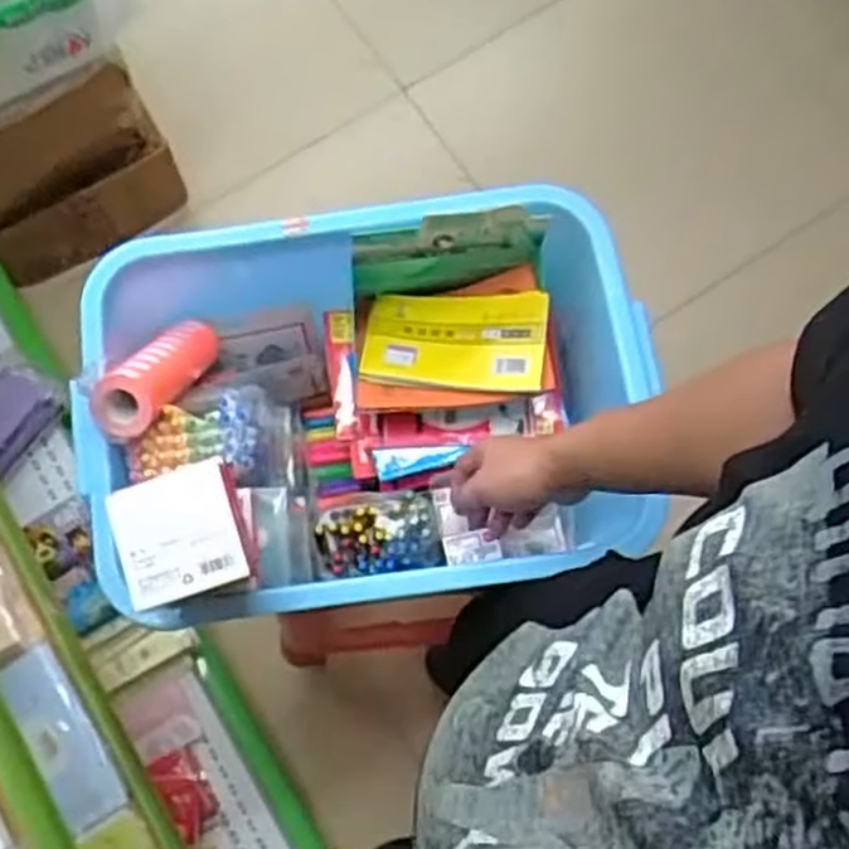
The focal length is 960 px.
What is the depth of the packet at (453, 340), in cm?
94.1
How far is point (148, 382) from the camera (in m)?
0.855
